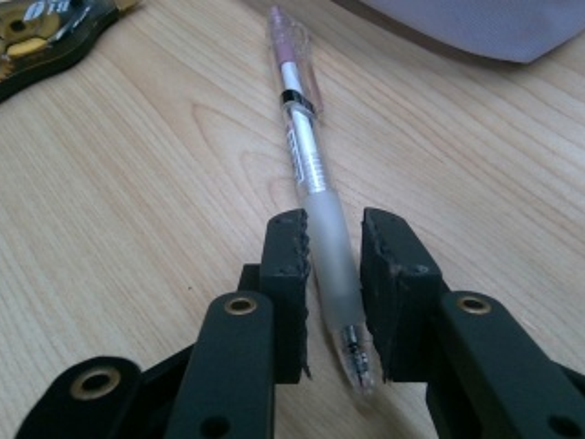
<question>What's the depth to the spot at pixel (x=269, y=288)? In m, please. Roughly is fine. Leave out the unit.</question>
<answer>0.07</answer>
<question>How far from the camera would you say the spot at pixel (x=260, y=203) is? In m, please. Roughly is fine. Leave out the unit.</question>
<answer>0.13</answer>
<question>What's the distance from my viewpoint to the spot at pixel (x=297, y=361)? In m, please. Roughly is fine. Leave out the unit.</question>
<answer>0.07</answer>
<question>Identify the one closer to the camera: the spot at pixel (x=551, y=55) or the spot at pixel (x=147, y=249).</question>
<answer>spot at pixel (x=147, y=249)</answer>
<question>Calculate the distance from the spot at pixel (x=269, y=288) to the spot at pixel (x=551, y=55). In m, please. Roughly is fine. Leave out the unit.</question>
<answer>0.15</answer>
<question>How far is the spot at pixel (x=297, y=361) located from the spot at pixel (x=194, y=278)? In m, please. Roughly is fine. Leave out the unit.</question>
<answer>0.05</answer>
